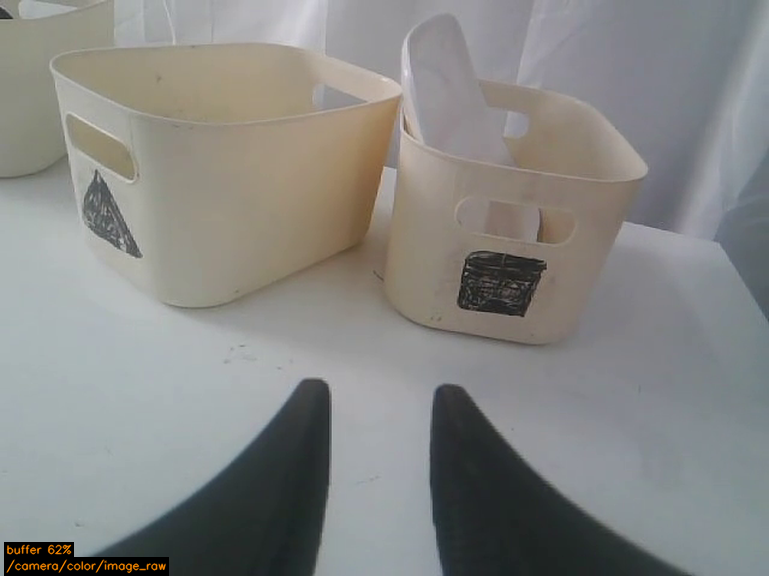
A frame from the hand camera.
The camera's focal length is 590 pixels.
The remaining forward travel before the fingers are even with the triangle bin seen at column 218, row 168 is 0.272 m.
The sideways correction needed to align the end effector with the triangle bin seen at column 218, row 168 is 0.102 m left.
